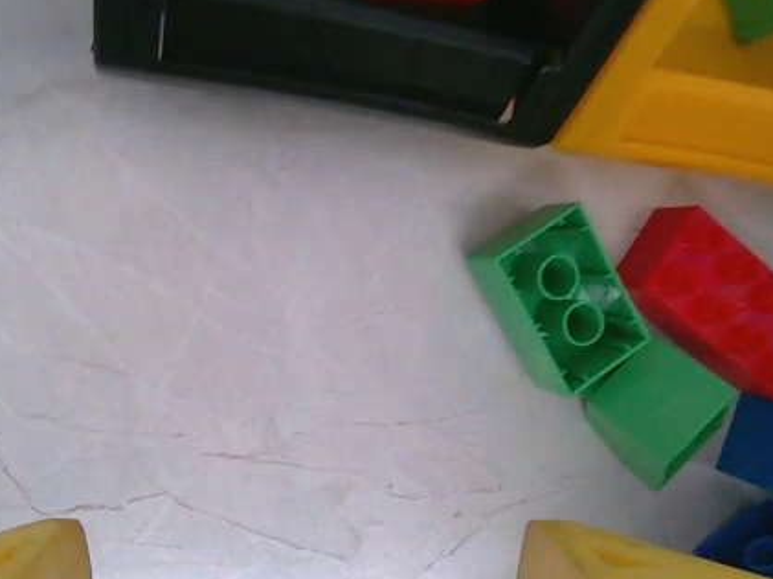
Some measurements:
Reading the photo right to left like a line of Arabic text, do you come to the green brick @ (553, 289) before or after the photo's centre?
before
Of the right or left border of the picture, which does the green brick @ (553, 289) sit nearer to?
right
